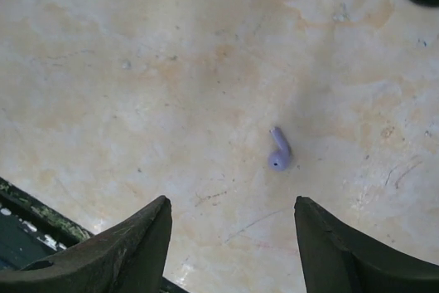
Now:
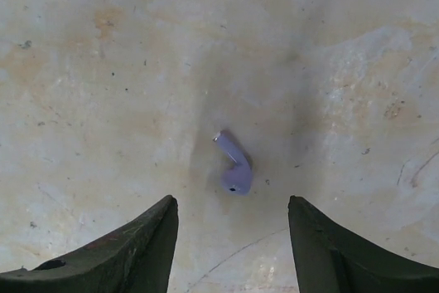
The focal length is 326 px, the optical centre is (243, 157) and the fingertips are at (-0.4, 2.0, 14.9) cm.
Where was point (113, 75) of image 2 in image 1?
[218, 82]
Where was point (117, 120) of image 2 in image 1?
[213, 110]
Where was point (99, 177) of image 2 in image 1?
[192, 145]
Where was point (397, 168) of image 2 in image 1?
[386, 173]
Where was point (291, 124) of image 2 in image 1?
[320, 130]
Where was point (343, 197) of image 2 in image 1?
[347, 187]
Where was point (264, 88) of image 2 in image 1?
[307, 105]
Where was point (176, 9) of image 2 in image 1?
[264, 51]
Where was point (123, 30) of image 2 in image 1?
[231, 58]
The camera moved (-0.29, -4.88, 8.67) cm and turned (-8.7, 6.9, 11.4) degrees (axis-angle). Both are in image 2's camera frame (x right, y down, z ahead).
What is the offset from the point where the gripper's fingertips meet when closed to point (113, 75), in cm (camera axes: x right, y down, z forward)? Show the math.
Same point in image 1: (218, 82)
Lens distortion: small
Without the rotation = (218, 82) rotated by (8.7, -6.9, -11.4) degrees = (155, 37)
Shift in x = 155 - 113 = 42 px
Pixels from centre = 155 - 243 = -88 px
Depth = (focal length * move right - pixels from centre * move ahead) / shift = (326 * (-0.29) - (-88) * 8.67) / 42 = (-94.54 - (-762.96)) / 42 = 668.42 / 42 = 15.9 cm
Right of the camera = (x - centre x) * depth / focal length = (113 - 243) * 15.9 / 326 = -6.3 cm
Down from the camera = (y - centre y) * depth / focal length = (75 - 157) * 15.9 / 326 = -4.0 cm
From the fingertips = (right, down, depth) - fingertips = (-6.3, -4.0, 15.9) - (-0.4, 2.0, 14.9) = (-5.9, -6.0, 1.0) cm
Between the fingers? no
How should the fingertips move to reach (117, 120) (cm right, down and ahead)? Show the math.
Same point in image 1: (213, 110)
Lens distortion: small
Without the rotation = (213, 110) rotated by (8.7, -6.9, -11.4) degrees = (157, 68)
Shift in y = 68 - 120 = -52 px
Pixels from centre = 68 - 157 = -89 px
Depth = (focal length * move down - pixels from centre * move ahead) / shift = (326 * (-4.88) - (-89) * 8.67) / (-52) = (-1590.88 - (-771.63)) / (-52) = -819.25 / (-52) = 15.8 cm
Right of the camera = (x - centre x) * depth / focal length = (117 - 243) * 15.8 / 326 = -6.1 cm
Down from the camera = (y - centre y) * depth / focal length = (120 - 157) * 15.8 / 326 = -1.8 cm
From the fingertips = (right, down, depth) - fingertips = (-6.1, -1.8, 15.8) - (-0.4, 2.0, 14.9) = (-5.7, -3.8, 0.9) cm
Between the fingers? no
